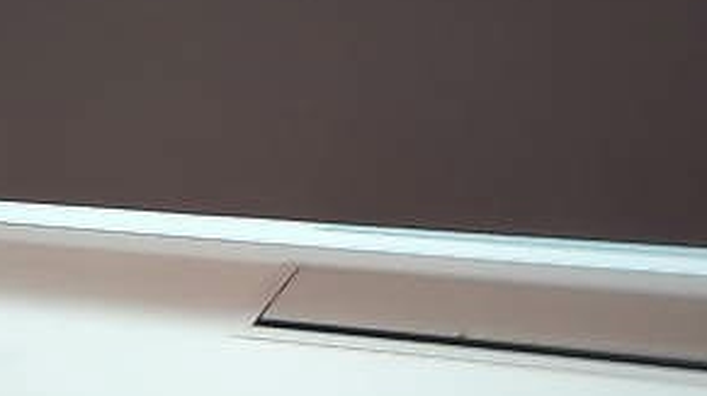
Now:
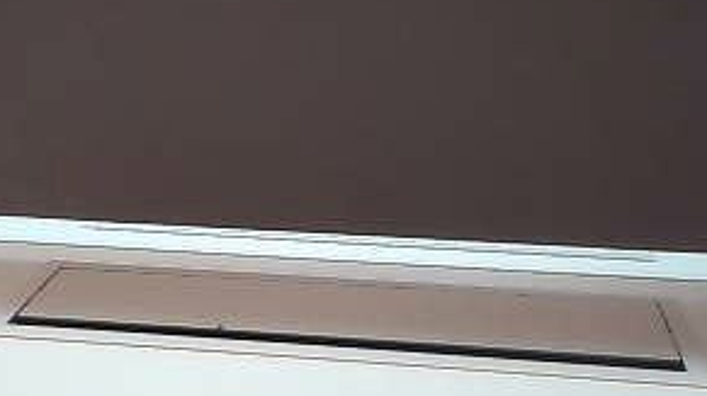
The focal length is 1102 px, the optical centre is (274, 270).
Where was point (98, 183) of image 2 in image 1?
[335, 187]
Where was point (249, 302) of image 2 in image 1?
[489, 310]
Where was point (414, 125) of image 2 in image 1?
[666, 129]
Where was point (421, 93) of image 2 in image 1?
[676, 97]
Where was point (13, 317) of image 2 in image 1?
[257, 318]
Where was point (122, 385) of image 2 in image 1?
[370, 392]
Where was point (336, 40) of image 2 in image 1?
[586, 43]
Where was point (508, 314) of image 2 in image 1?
out of view
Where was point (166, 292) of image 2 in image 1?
[404, 297]
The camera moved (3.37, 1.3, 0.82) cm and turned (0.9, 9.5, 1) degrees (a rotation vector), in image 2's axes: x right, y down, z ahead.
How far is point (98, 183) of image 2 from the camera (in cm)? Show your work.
Match in image 1: (335, 187)
Lens distortion: small
Without the rotation = (335, 187) rotated by (-0.9, -9.5, -1) degrees = (150, 205)
Parallax in x = 150 - 98 = 52 px
Pixels from centre = 150 - 274 = -124 px
Depth = (focal length · move right - pixels from centre · move ahead) / parallax = (1102 · 3.37 - (-124) · 0.82) / 52 = (3713.74 - (-101.68)) / 52 = 3815.42 / 52 = 73.4 cm
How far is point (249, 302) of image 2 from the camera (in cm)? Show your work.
Match in image 1: (489, 310)
Lens distortion: small
Without the rotation = (489, 310) rotated by (-0.9, -9.5, -1) degrees = (305, 324)
Parallax in x = 305 - 249 = 56 px
Pixels from centre = 305 - 274 = 31 px
Depth = (focal length · move right - pixels from centre · move ahead) / parallax = (1102 · 3.37 - 31 · 0.82) / 56 = (3713.74 - 25.42) / 56 = 3688.32 / 56 = 65.9 cm
